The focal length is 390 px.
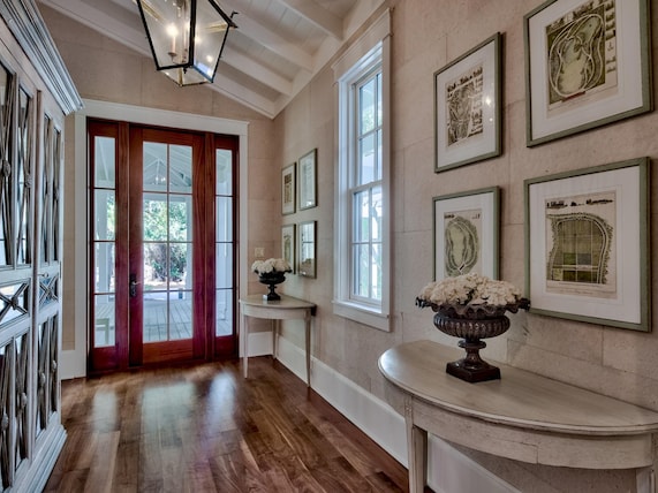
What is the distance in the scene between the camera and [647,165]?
1200mm

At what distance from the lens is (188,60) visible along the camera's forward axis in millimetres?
2037

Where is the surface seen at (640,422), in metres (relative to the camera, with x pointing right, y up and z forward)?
(0.89, -0.50, 1.11)

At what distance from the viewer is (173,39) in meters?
2.03

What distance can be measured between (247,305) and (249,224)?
118cm

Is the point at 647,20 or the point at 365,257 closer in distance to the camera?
the point at 647,20

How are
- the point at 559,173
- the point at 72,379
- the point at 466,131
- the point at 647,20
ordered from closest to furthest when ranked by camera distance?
1. the point at 647,20
2. the point at 559,173
3. the point at 466,131
4. the point at 72,379

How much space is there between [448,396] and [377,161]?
6.20ft

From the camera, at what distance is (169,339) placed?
13.8ft

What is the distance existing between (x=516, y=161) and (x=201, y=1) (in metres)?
1.67

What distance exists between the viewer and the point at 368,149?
2.95 m

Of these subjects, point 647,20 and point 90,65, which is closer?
point 647,20

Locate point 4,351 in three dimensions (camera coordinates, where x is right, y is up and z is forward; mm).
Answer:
(-1348, -438, 1613)

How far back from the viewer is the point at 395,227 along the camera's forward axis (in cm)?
246

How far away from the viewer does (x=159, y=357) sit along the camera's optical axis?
4152 mm

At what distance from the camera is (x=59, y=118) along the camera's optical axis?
2.42 m

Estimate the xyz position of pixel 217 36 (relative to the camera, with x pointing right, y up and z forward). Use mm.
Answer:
(-623, 1175, 2169)

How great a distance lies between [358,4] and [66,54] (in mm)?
2911

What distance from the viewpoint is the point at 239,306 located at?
4.51 m

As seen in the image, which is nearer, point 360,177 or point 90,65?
point 360,177

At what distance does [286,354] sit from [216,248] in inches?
55.9

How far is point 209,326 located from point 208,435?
1.86m

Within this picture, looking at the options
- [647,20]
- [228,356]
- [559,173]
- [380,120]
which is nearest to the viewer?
[647,20]
